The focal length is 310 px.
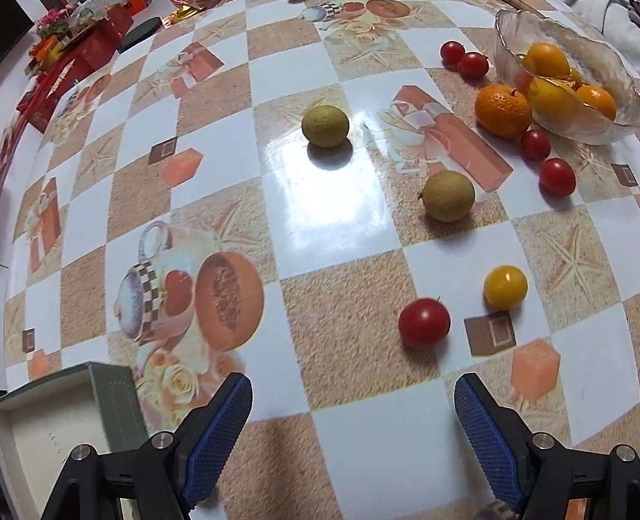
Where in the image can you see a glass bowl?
(603, 55)

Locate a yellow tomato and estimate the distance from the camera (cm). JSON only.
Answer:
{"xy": [505, 287], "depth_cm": 12.2}

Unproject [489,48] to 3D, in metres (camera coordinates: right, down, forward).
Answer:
(0.138, -0.190, 0.198)

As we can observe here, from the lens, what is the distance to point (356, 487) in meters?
0.119

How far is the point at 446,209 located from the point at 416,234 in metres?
0.022

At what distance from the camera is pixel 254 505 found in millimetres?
123

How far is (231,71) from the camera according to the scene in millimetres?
226

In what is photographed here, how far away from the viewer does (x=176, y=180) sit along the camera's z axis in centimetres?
19.4

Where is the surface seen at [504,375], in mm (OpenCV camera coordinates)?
(88, 54, 124)

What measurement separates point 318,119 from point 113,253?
6.39 inches

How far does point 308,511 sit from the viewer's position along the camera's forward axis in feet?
0.388

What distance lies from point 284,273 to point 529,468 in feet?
0.444

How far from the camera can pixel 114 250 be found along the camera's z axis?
0.188 metres

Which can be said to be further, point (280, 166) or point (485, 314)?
point (280, 166)

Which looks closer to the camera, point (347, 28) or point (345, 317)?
point (345, 317)

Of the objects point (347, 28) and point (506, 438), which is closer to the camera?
point (506, 438)

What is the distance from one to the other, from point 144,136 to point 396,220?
0.707 ft

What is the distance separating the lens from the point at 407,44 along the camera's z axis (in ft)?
0.675

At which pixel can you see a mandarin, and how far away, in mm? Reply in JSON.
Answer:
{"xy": [503, 110], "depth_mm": 144}

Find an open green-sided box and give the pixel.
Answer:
(58, 427)

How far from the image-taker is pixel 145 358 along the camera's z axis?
0.158 metres

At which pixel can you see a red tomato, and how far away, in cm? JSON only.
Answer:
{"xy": [423, 323], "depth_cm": 12.1}
